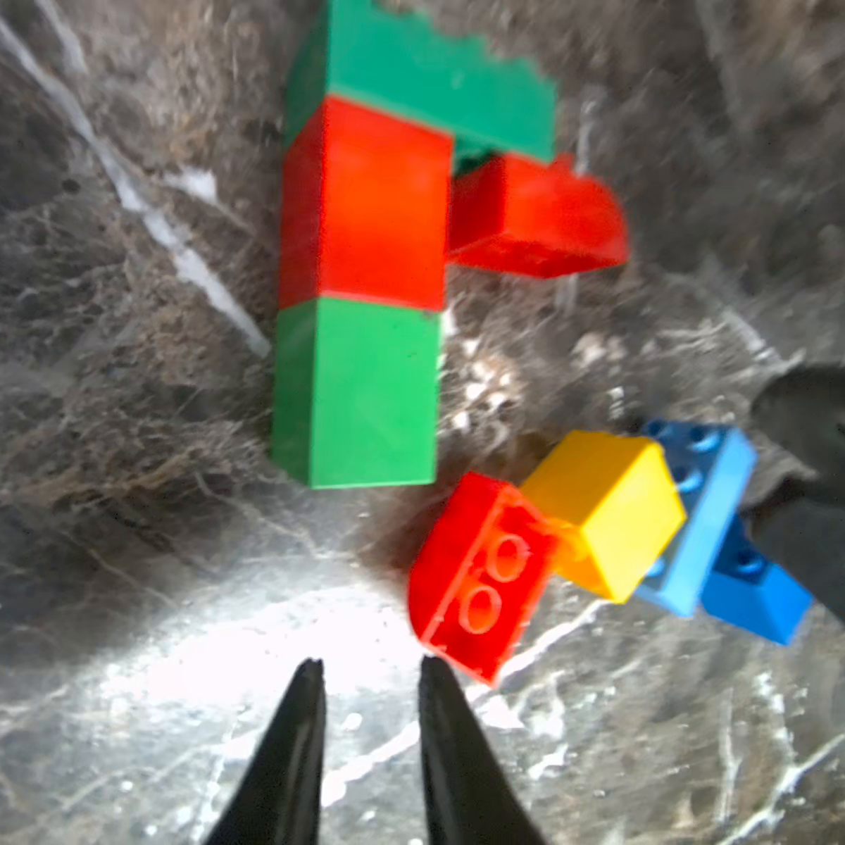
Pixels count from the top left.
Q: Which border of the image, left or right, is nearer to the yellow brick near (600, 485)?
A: right
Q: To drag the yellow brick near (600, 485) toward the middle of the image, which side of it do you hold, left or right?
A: left
